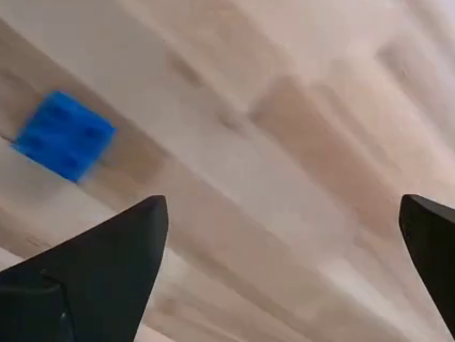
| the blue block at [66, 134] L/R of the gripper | left |
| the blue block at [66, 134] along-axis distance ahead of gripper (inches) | 2.1 |
